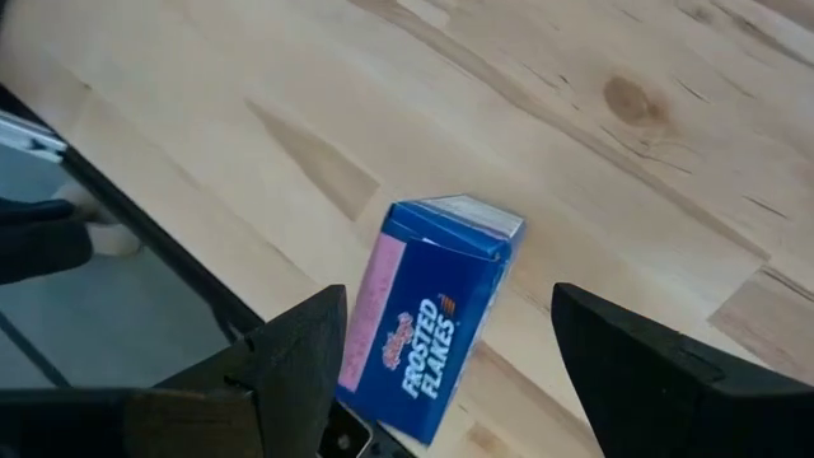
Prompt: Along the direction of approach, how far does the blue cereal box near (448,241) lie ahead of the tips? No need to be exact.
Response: 0.02 metres more.

